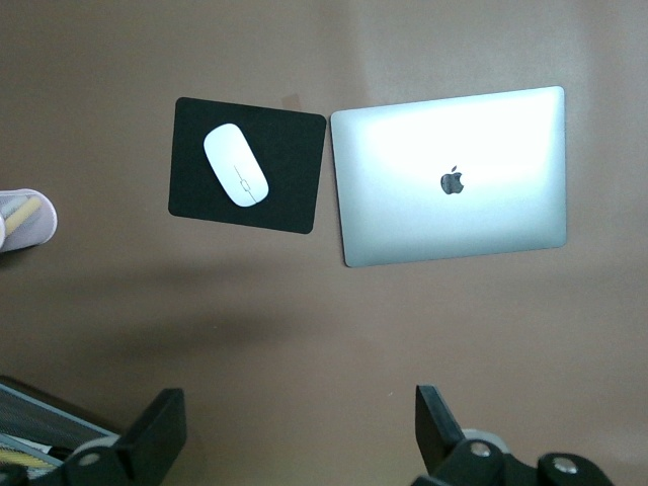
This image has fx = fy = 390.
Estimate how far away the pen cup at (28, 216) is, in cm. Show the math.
Real span: about 7.9 cm
Edge pixels: (28, 189), (28, 246)
Span in pixels = 246 - 189 = 57 px
Depth = focal length * real span / span in pixels = 390 * 7.9 / 57 = 54.1 cm
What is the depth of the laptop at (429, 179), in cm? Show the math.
Real span: about 30.3 cm
Edge pixels: (338, 189), (564, 166)
Span in pixels = sqrt((564 - 338)^2 + (189 - 166)^2) = 227 px
Depth = focal length * real span / span in pixels = 390 * 30.3 / 227 = 52.1 cm
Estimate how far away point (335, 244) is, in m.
0.550
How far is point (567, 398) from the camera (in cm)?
57.4
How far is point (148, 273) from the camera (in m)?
0.567
